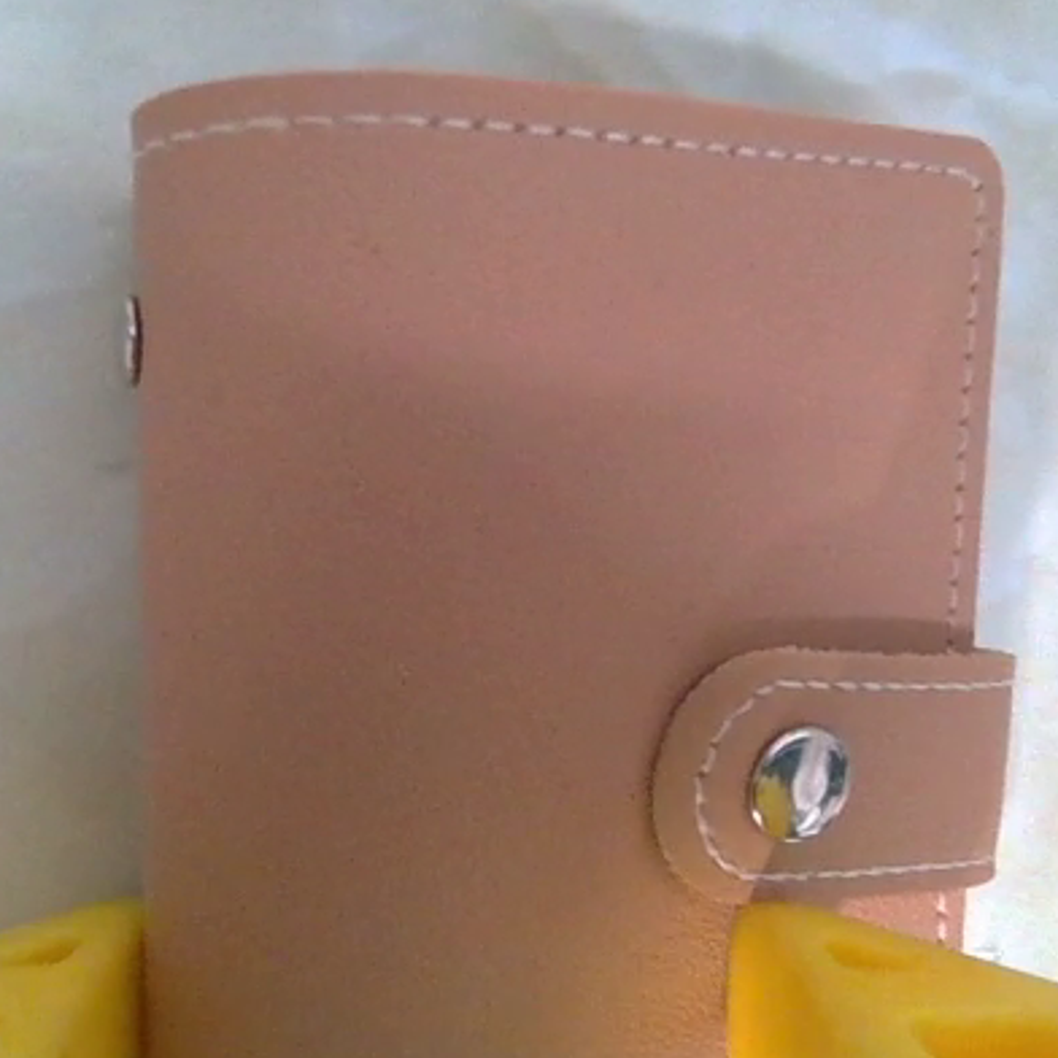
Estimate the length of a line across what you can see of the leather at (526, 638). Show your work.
Actual size ≈ 6.6 cm
Edge pixels: (149, 638), (972, 638)
Size in pixels = 972 − 149 = 823 px
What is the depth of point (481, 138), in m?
0.073
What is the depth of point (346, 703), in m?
0.075
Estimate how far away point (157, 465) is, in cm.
7.5
